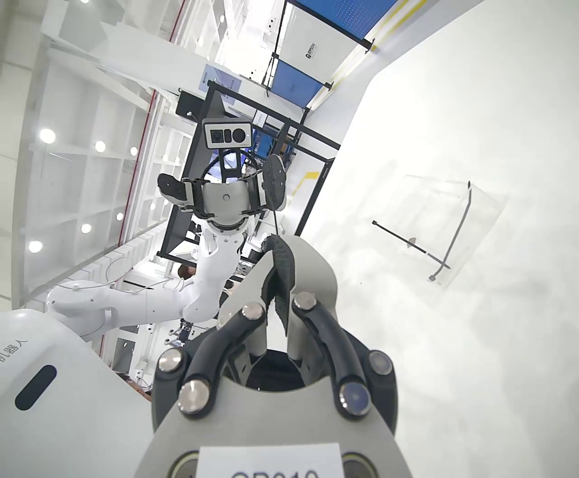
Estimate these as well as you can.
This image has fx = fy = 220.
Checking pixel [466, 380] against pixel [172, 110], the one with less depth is pixel [466, 380].
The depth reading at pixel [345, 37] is 1.92 m.
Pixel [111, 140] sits 3.57 m from the camera.
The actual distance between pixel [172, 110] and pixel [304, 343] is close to 5.33 m.
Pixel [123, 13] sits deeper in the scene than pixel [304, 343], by 2.53 m.
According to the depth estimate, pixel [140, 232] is 5.19 m from the camera.
